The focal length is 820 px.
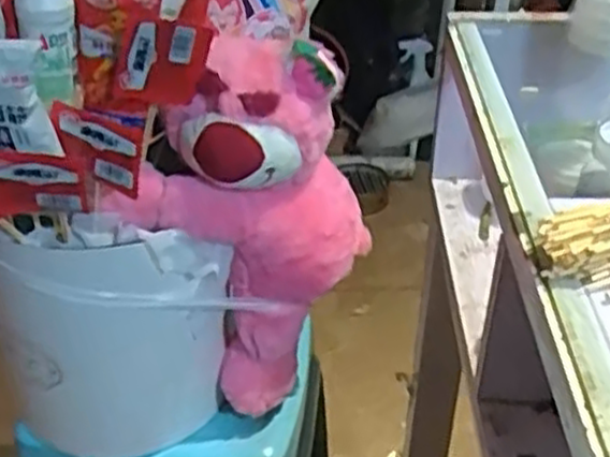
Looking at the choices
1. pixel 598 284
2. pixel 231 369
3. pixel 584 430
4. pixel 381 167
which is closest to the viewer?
pixel 584 430

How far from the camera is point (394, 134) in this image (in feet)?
6.346

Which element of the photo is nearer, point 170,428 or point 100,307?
point 100,307

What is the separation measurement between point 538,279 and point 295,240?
248mm

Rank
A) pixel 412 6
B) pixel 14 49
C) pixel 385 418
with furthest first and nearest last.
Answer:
pixel 412 6
pixel 385 418
pixel 14 49

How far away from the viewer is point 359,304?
161.5 cm

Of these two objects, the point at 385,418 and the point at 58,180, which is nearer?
the point at 58,180

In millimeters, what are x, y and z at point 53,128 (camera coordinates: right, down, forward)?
(-181, -72, 588)

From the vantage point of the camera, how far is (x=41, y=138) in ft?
1.835

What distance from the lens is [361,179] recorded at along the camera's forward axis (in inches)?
73.94

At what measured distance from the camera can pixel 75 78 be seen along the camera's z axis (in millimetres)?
592

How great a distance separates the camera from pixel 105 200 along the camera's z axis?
61.9 cm

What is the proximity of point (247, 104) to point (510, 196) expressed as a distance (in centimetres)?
20.1

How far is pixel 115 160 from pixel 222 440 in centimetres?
31.6

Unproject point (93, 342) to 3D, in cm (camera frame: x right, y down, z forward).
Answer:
(-17.3, 9.4, 67.3)

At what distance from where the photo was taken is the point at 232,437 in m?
0.774

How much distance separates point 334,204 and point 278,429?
0.244 metres

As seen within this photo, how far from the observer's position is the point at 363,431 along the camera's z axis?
51.04 inches

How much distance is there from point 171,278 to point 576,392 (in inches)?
13.98

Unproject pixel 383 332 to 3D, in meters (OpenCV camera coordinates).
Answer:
(0.147, 0.194, 1.535)

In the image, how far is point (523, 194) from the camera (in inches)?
20.30

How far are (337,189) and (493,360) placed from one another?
0.207 meters

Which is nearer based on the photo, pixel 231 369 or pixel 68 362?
pixel 68 362
